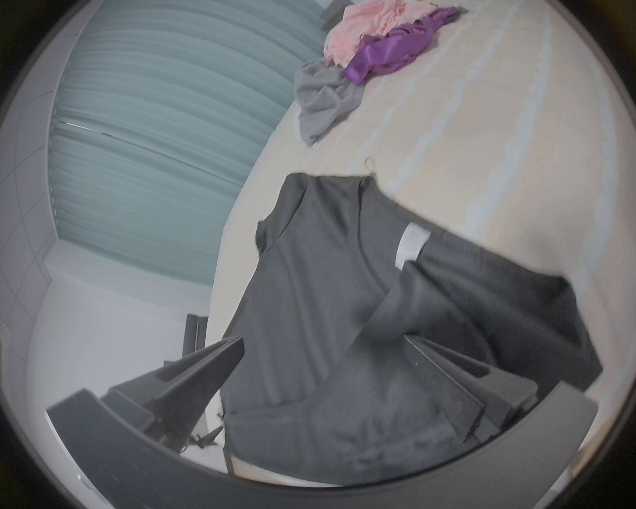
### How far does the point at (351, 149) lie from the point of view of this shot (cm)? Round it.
21cm.

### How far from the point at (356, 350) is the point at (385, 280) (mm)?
56mm.

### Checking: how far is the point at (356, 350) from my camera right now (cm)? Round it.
12cm.

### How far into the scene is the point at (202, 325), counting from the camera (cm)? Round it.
189cm.

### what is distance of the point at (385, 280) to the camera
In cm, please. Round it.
12cm.

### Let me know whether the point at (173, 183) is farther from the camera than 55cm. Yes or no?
Yes.

